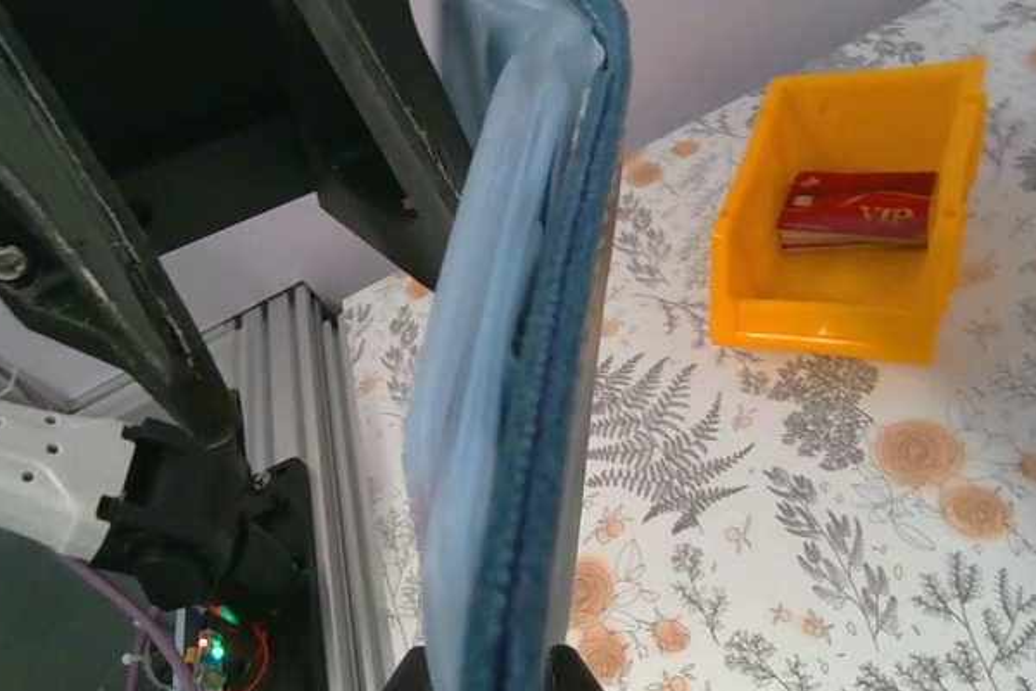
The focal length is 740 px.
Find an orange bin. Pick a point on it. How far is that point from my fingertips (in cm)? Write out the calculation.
Where the fingertips would meet: at (501, 685), depth ≈ 9.5 cm
Orange bin: at (810, 311), depth ≈ 41.4 cm
Forward = object depth - fingertip depth = 41.4 - 9.5 = 31.9 cm
Right of the fingertips ≈ 18.0 cm
Down from the fingertips ≈ -9.5 cm
Distance = √(forward² + right² + down²) = √(31.9² + 18.0² + (-9.5)²) = 37.8 cm
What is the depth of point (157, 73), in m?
0.131
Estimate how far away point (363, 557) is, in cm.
49.8
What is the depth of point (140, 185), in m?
0.138
